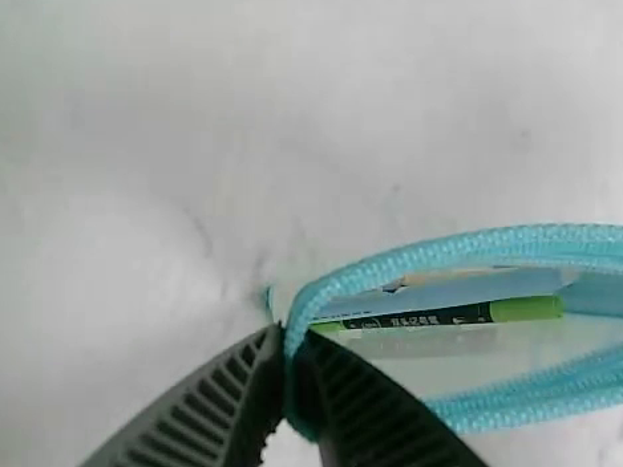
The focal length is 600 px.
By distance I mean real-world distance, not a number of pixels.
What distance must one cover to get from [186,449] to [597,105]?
280 mm

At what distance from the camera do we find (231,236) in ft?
0.926

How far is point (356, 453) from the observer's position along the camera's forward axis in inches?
3.84

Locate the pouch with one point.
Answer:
(518, 246)

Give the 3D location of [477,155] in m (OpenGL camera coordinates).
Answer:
(0.082, 0.038, -0.294)

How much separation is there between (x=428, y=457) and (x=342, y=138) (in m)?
0.213

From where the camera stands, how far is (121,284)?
0.278 metres

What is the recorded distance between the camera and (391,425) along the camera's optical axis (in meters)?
0.103

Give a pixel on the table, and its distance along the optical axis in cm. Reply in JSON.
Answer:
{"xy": [94, 97], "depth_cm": 29.0}

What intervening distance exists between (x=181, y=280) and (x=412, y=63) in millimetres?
156

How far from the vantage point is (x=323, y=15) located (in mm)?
300

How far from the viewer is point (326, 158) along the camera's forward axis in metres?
0.290

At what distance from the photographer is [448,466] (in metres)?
0.093

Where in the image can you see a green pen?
[452, 316]

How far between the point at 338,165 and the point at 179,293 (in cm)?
9.6

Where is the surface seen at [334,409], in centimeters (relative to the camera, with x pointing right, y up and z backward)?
(0.4, -3.2, -10.9)

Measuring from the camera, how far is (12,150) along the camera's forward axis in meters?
0.285
